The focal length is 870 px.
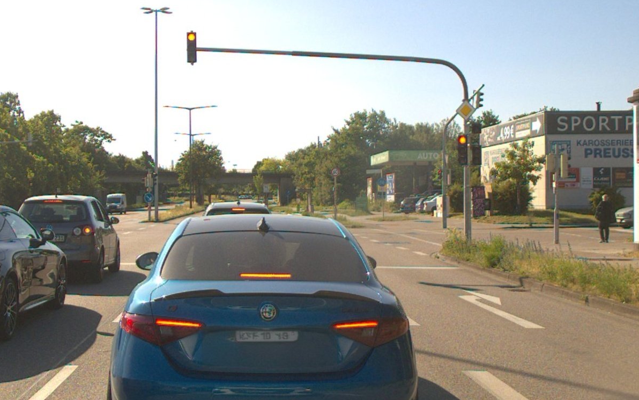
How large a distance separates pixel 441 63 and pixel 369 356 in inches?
840

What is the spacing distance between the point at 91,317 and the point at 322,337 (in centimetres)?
715

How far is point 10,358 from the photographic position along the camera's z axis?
323 inches

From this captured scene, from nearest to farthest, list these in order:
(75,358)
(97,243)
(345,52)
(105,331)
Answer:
(75,358) → (105,331) → (97,243) → (345,52)

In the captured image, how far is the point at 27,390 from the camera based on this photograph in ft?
22.2

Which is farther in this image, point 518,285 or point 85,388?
point 518,285

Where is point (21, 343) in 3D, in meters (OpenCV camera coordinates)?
(-3.14, 1.45, 8.95)

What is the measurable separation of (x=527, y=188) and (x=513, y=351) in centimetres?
4777

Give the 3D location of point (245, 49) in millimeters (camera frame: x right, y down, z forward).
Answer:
(-2118, -4080, 24595)

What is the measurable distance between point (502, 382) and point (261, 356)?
374cm

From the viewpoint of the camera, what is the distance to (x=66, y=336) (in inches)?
376

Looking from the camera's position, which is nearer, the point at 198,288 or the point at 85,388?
the point at 198,288

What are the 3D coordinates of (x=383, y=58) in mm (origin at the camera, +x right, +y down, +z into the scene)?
(1822, -3868, 24990)

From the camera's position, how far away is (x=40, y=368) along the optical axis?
777 cm

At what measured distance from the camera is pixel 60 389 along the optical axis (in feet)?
22.6

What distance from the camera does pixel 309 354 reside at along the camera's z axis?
4602 millimetres

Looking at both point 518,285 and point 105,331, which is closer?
point 105,331

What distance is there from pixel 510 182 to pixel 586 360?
48098 mm

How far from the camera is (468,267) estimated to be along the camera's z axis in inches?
827

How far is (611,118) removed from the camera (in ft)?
187

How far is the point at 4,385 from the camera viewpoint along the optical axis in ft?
23.1

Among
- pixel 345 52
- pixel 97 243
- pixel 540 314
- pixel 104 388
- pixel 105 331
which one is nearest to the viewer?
pixel 104 388

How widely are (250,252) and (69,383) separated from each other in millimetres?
3099
